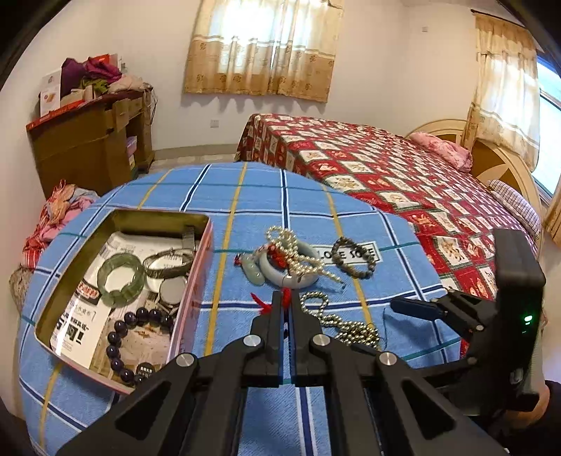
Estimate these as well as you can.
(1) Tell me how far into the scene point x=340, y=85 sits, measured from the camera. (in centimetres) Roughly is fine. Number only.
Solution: 189
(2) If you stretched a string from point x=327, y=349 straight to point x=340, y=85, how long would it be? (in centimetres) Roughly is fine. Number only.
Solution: 263
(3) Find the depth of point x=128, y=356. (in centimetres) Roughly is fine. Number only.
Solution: 13
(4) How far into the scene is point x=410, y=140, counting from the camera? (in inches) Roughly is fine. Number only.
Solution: 68
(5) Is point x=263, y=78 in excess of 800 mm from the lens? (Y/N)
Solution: Y.
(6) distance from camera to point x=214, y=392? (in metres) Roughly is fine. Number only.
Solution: 0.05
